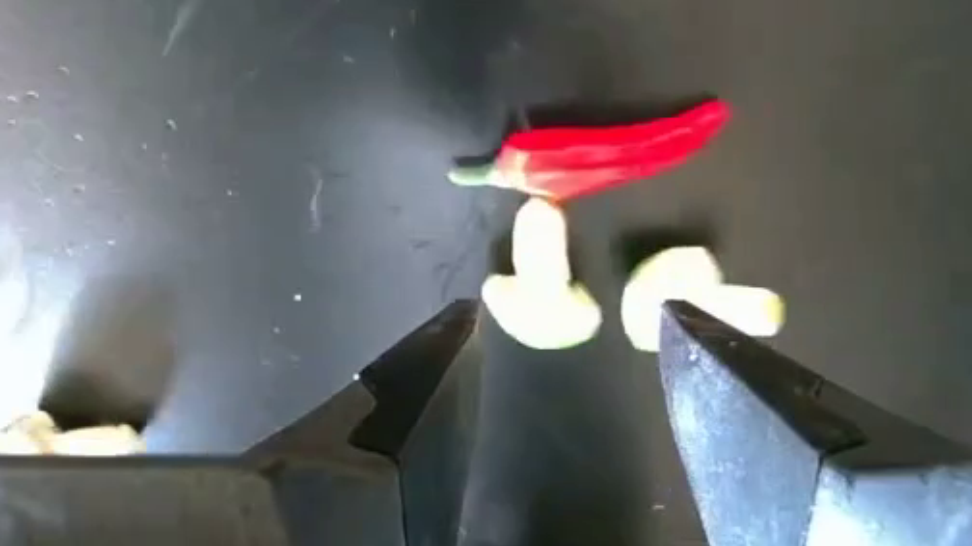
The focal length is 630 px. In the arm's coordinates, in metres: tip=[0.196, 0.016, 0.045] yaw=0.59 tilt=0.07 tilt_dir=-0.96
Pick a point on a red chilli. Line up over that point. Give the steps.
Red chilli: at (604, 157)
Going straight down, the gripper lands at: (566, 247)
Offset right in the picture ≈ 0.008 m
Offset up in the picture ≈ 0.020 m
Picture right, in the arm's axes = (cos(yaw), sin(yaw)) = (cos(0.59), sin(0.59)) = (0.831, 0.556)
Picture up, in the arm's axes = (-sin(yaw), cos(yaw)) = (-0.556, 0.831)
Move = offset right × picture right + offset up × picture up = 0.008 × (0.831, 0.556) + 0.020 × (-0.556, 0.831) = (-0.004, 0.021) m
Target = tip + move = (0.196, 0.016) + (-0.004, 0.021) = (0.192, 0.037) m
Distance to move = √((-0.004)² + 0.021²) = 0.021 m
Lined up already (within 0.02 m)? 0.021 ≥ 0.02, so no
